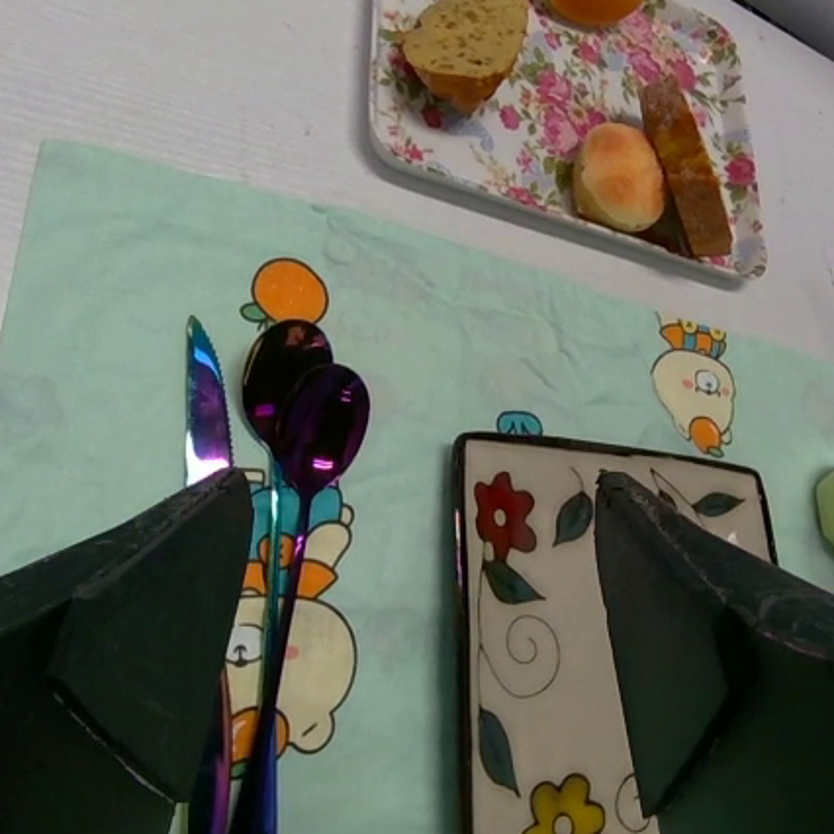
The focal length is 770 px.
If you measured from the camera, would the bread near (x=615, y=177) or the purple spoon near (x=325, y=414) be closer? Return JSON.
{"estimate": "purple spoon"}
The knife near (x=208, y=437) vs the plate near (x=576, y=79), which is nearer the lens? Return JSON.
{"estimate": "knife"}
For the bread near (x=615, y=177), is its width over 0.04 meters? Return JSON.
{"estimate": true}
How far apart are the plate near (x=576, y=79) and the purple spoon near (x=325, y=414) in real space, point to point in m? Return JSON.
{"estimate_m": 0.302}
